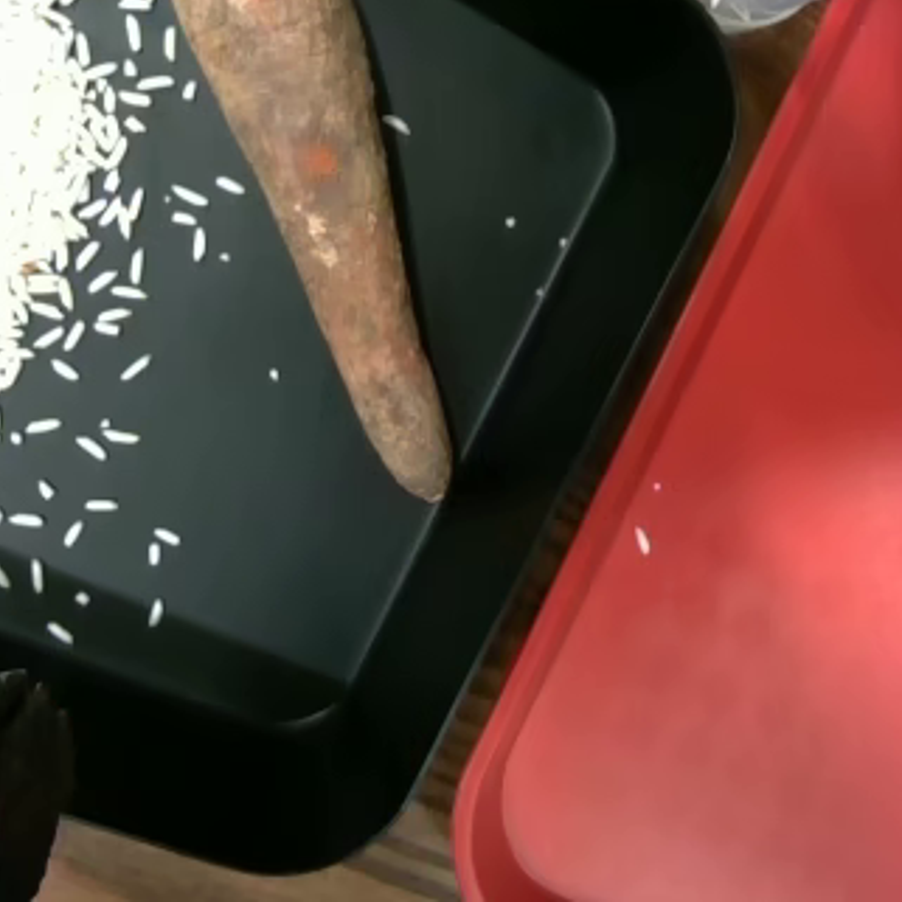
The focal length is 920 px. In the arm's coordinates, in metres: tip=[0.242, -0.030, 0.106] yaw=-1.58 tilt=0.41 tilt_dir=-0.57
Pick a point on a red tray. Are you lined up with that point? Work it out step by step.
Red tray: pixel (889, 518)
Spot straight below the gripper: (381, 489)
Gap right in the picture: about 0.134 m
Gap up in the picture: about -0.013 m
Picture right, in the arm's axes = (cos(yaw), sin(yaw)) = (cos(-1.58), sin(-1.58)) = (-0.009, -1.000)
Picture up, in the arm's axes = (-sin(yaw), cos(yaw)) = (1.000, -0.009)
Move = gap right * picture right + gap up * picture up = 0.134 * (-0.009, -1.000) + (-0.013) * (1.000, -0.009) = (-0.014, -0.134) m
New position = tip + move = (0.242, -0.030) + (-0.014, -0.134) = (0.228, -0.164) m
Length of the move = sqrt((-0.014)^2 + (-0.134)^2) = 0.135 m
Lined up (within 0.02 m)? 0.135 >= 0.02, so no
